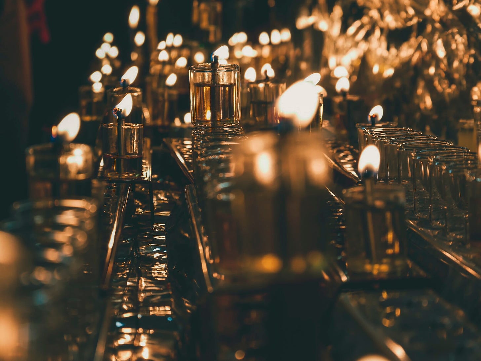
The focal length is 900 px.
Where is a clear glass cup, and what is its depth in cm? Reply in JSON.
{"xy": [215, 95], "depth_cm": 85.3}
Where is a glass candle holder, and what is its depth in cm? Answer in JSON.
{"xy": [375, 230], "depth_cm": 58.0}
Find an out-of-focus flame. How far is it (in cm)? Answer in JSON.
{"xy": [299, 103], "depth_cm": 52.8}
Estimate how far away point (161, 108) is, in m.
1.167
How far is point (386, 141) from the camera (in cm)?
76.2
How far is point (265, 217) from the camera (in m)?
0.518
